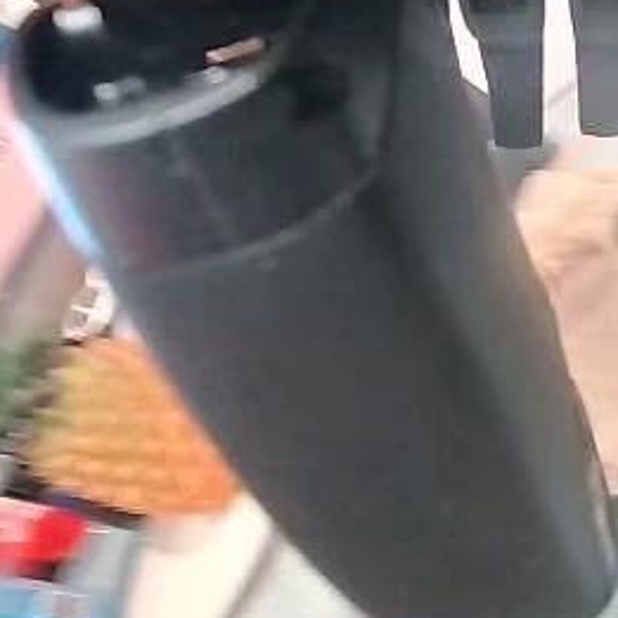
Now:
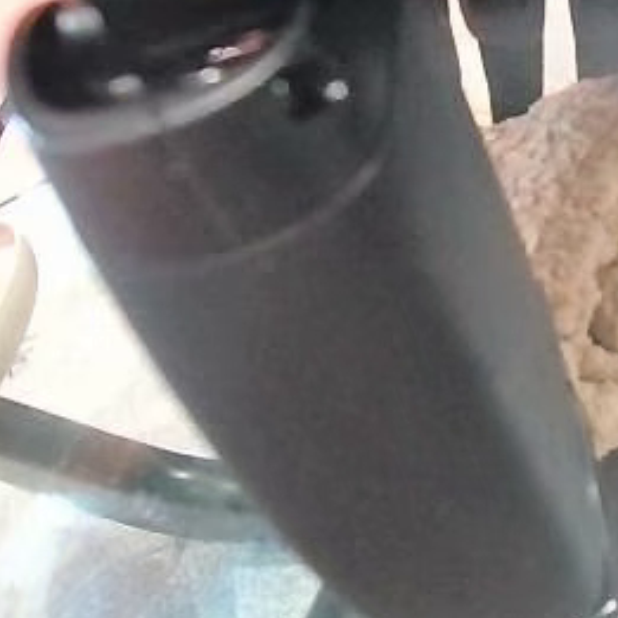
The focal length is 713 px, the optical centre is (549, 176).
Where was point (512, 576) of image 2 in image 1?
on the gripper
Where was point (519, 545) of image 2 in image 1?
on the gripper
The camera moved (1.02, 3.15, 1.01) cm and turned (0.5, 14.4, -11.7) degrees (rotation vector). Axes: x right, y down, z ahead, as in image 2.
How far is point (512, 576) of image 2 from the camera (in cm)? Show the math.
Same point in image 1: it moves with the camera, so can't triangulate
Depth: about 8.4 cm
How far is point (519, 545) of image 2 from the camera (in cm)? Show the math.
Same point in image 1: it moves with the camera, so can't triangulate
Depth: about 8.1 cm
